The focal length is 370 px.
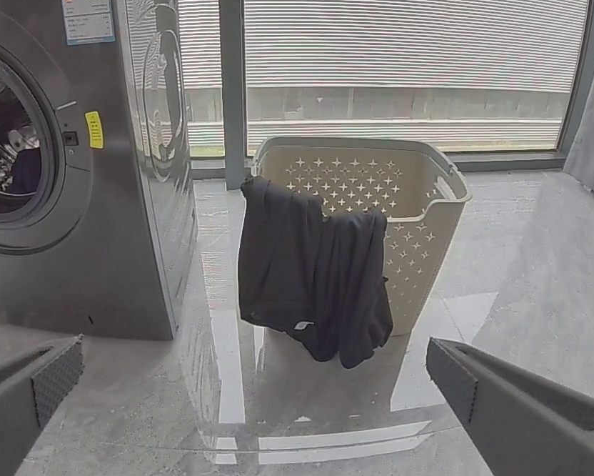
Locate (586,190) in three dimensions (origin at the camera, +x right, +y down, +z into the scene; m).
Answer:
(1.210, -0.138, 1.350)

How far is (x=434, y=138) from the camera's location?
1426 mm

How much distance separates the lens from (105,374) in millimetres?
673

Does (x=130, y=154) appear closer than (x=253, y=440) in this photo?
Yes

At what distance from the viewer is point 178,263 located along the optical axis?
0.779 metres

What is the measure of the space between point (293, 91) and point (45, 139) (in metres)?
0.939

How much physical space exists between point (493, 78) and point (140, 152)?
1.382 m

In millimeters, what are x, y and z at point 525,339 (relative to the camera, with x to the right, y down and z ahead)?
(516, 246, 793)

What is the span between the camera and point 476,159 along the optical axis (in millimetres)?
1442

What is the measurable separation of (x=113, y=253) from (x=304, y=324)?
34.5cm

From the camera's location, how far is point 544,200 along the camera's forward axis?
1277 mm

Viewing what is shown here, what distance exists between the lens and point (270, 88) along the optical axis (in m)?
1.209

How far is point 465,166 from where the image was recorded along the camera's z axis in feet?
4.686

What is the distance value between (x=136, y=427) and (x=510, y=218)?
1.206 m

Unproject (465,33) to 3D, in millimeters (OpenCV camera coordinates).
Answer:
(639, -708, 1170)

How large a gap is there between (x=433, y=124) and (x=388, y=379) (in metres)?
1.034

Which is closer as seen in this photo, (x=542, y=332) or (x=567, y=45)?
(x=542, y=332)

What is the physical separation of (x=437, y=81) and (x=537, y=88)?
49.8cm

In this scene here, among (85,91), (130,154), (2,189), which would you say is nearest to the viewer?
(85,91)

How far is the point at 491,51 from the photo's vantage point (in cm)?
122.5

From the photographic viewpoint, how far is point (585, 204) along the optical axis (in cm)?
125.7

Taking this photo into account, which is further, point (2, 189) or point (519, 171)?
point (519, 171)

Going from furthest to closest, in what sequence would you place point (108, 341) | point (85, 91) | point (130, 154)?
point (108, 341), point (130, 154), point (85, 91)
